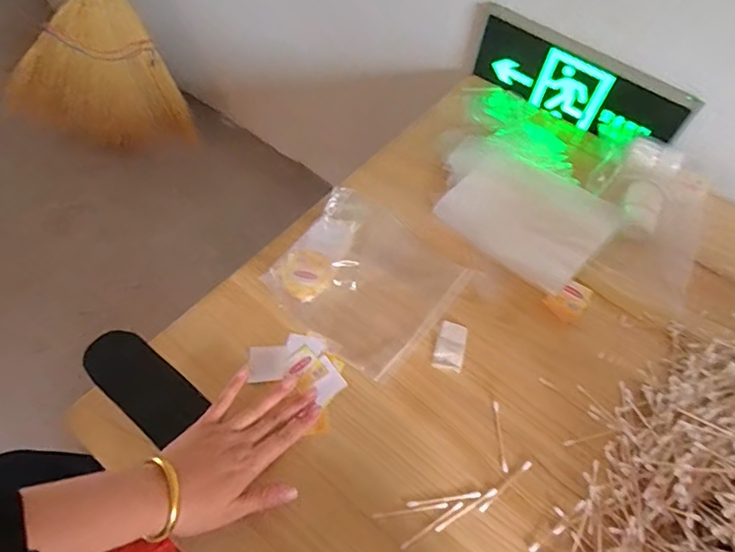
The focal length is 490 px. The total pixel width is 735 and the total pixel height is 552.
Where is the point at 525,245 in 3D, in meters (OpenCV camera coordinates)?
(0.199, -0.038, 0.620)

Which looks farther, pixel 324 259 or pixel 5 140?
pixel 5 140

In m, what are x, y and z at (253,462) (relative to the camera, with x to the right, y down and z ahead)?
(-0.103, 0.169, 0.448)

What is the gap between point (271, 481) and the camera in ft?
1.478

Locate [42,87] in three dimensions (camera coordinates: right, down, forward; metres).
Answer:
(-0.850, -0.494, 1.306)

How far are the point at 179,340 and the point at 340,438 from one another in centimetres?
22.1

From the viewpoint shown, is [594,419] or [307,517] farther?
[594,419]

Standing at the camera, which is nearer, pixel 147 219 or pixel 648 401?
pixel 648 401

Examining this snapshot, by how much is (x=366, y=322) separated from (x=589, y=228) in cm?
30.5

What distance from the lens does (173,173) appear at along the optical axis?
137.5 cm

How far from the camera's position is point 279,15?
47.70 inches

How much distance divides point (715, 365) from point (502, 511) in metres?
0.270

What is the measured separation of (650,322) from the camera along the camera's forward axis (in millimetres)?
586

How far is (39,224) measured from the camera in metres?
1.301

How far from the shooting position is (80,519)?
1.168 feet

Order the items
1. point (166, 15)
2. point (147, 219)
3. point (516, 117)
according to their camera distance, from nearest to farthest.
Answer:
point (516, 117), point (166, 15), point (147, 219)

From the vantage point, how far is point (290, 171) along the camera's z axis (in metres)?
1.326

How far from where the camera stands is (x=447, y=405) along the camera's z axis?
0.525 meters

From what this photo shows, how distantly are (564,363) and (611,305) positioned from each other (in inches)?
4.21

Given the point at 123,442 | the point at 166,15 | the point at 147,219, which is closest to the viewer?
the point at 123,442

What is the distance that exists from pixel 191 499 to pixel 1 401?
3.579ft

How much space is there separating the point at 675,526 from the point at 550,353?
0.644 ft

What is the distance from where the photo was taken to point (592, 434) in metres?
0.507
